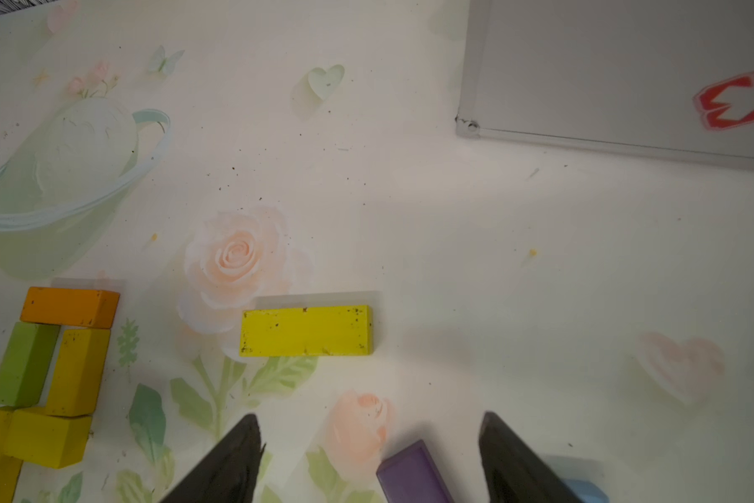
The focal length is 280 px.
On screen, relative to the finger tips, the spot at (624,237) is higher.
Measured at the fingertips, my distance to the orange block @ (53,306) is 29.7 centimetres.
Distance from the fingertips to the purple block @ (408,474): 7.9 centimetres.
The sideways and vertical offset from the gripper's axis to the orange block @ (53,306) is 26.3 centimetres to the left and 4.8 centimetres down.
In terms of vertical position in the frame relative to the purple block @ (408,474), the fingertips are further up.
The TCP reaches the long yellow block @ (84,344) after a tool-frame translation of 22.1 centimetres to the left, 6.2 centimetres down and 10.3 centimetres forward.
